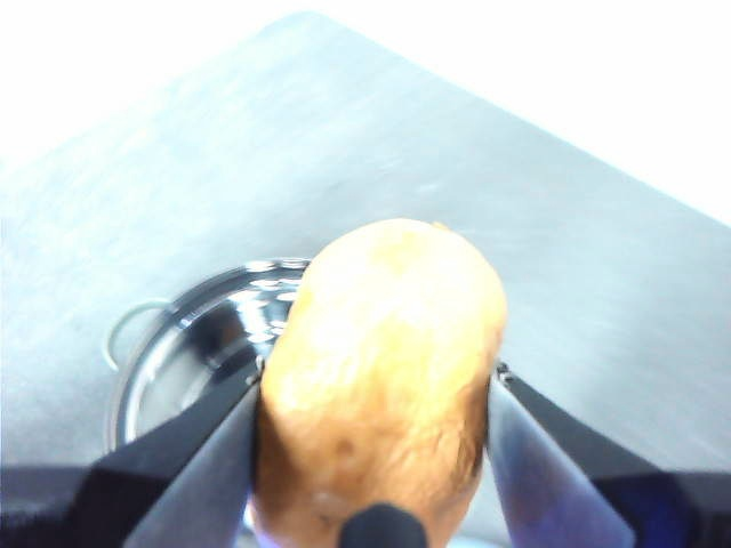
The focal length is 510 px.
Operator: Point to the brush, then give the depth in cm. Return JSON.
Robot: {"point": null, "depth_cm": null}
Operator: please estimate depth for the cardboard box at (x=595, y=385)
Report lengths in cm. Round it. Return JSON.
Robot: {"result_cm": null}
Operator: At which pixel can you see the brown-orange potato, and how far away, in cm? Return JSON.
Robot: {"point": [383, 321], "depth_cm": 12}
